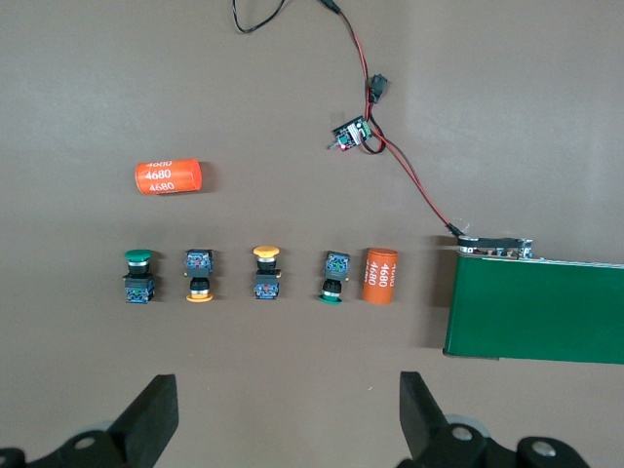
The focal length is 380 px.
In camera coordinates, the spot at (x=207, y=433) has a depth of 64.6 cm.
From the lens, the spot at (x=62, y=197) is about 57.1 cm away.
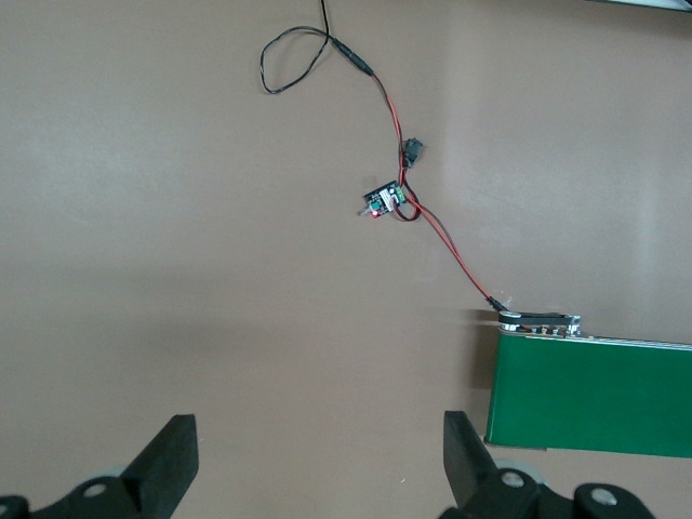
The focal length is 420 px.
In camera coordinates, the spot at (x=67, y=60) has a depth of 55.1 cm.
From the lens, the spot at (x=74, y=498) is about 10.0 cm away.
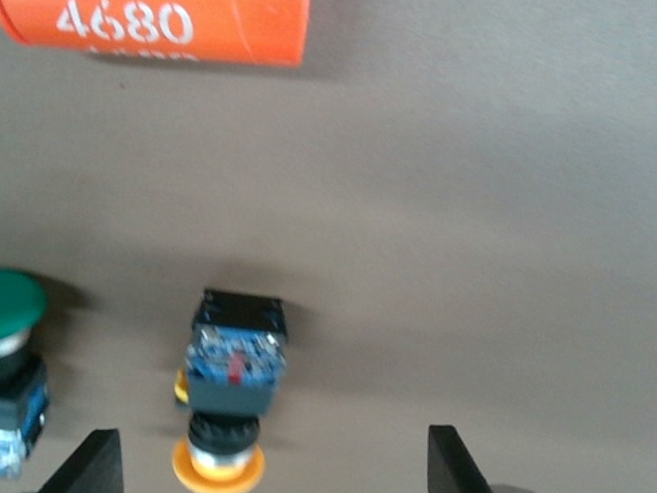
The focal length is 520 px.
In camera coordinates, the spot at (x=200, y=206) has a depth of 19.5 cm.
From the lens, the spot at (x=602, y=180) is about 21.0 cm away.
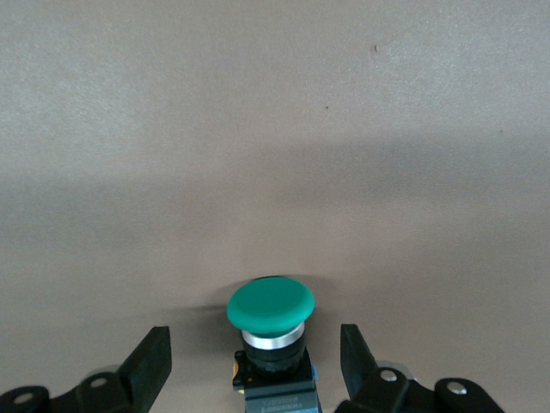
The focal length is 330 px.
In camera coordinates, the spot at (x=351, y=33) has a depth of 14.3 cm.
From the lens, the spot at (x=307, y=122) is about 15.0 cm away.
